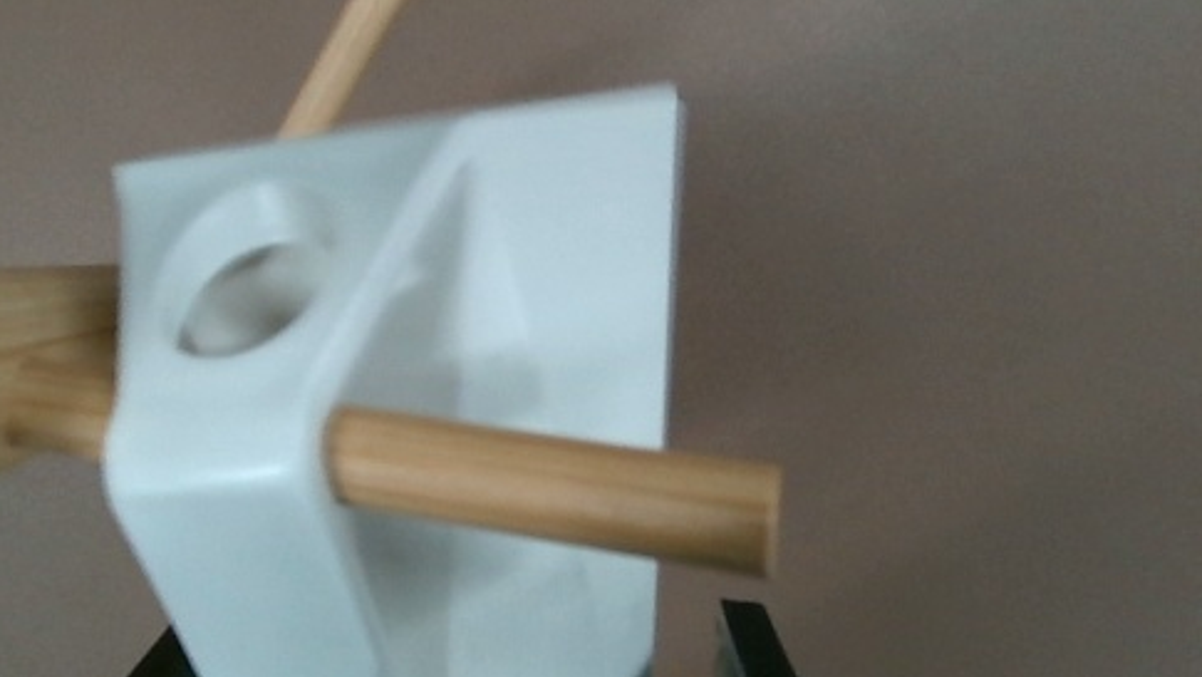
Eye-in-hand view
- To bring the cup toward the peg, should the gripper drag it leftward in the image?
- no
- Which way does the peg slide in the picture if it's pulled toward the cup, left or right?
- left
